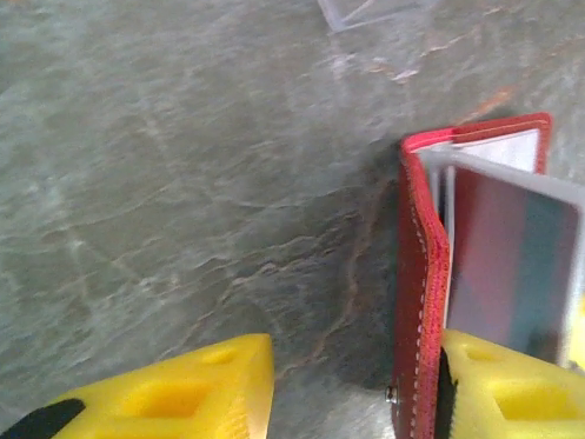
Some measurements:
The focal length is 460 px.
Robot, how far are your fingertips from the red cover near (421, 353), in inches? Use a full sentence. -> The red cover near (421, 353) sits 0.6in from the gripper's fingertips.
